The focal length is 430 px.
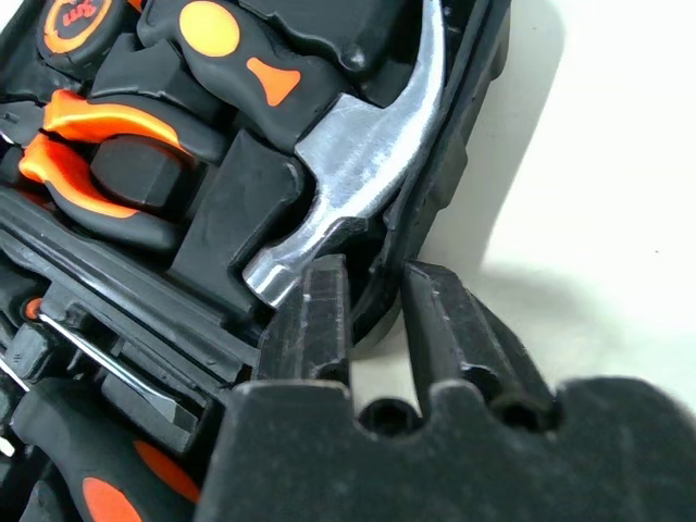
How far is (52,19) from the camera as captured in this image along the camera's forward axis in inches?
7.90

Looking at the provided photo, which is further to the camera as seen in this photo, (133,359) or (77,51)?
(77,51)

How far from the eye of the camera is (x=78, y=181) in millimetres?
164

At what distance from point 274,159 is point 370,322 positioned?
58 millimetres

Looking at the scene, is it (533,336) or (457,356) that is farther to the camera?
(533,336)

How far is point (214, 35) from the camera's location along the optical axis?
14.9 cm

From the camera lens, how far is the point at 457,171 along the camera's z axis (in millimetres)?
123

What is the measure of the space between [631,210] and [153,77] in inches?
6.45

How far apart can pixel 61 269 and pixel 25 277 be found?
0.031m

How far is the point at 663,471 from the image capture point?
0.164 ft

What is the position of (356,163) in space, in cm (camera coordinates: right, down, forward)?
(0.4, -2.6, 11.9)

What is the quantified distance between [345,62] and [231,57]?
0.135 feet

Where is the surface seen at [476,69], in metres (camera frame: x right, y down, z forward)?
(0.036, -0.051, 0.114)

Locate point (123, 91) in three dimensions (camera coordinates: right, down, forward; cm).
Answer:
(-8.5, -6.6, 16.7)

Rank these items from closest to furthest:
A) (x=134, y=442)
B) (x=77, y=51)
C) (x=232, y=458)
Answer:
(x=232, y=458)
(x=134, y=442)
(x=77, y=51)

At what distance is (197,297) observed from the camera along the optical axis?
0.128m

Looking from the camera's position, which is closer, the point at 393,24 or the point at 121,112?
the point at 393,24

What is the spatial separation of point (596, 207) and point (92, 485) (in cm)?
16.0

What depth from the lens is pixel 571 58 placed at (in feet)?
0.413

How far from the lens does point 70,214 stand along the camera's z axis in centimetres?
15.6

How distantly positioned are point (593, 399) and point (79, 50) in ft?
0.733

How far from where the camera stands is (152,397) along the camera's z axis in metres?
0.135

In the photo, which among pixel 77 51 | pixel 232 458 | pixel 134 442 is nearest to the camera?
pixel 232 458
